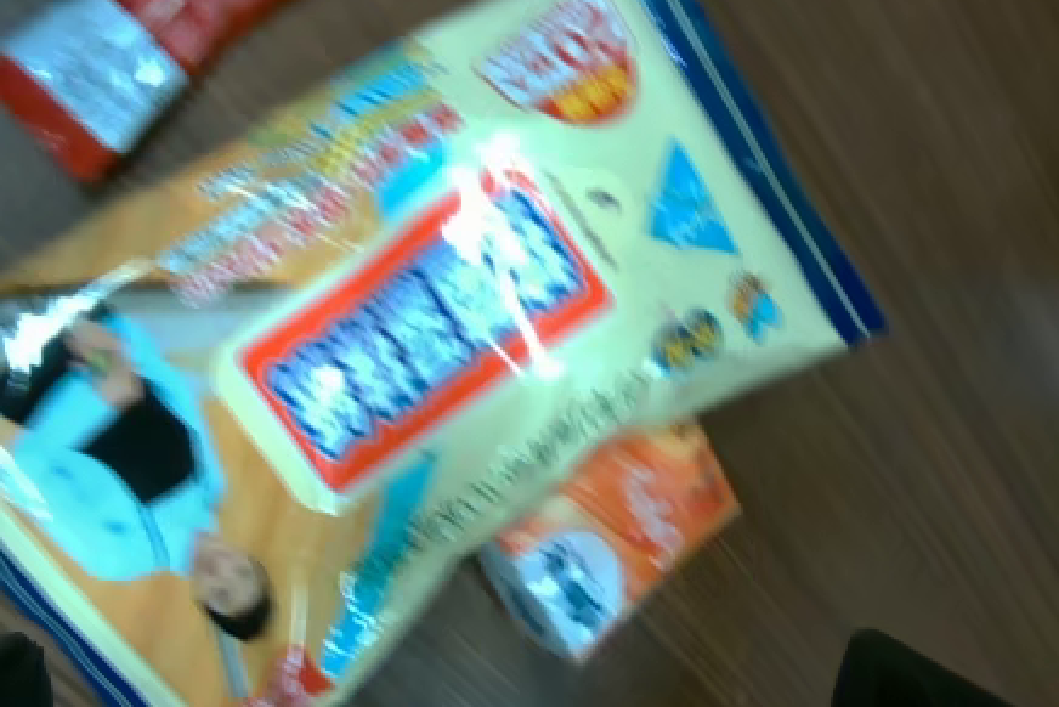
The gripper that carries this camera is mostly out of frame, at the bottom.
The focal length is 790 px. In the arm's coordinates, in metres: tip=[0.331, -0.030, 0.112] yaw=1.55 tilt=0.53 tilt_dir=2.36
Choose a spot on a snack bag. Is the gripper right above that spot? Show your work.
Snack bag: pixel (229, 419)
Going straight down, the gripper lands at: (280, 510)
Offset right in the image ~ -0.010 m
Offset up in the image ~ 0.022 m
Image right, in the arm's axes = (cos(yaw), sin(yaw)) = (cos(1.55), sin(1.55)) = (0.021, 1.000)
Image up, in the arm's axes = (-sin(yaw), cos(yaw)) = (-1.000, 0.021)
Move = offset right * image right + offset up * image up = -0.010 * (0.021, 1.000) + 0.022 * (-1.000, 0.021) = (-0.022, -0.010) m
Target = tip + move = (0.331, -0.030) + (-0.022, -0.010) = (0.309, -0.040) m
Length of the move = sqrt((-0.022)**2 + (-0.010)**2) = 0.024 m
Lined up (within 0.02 m)? 0.024 >= 0.02, so no
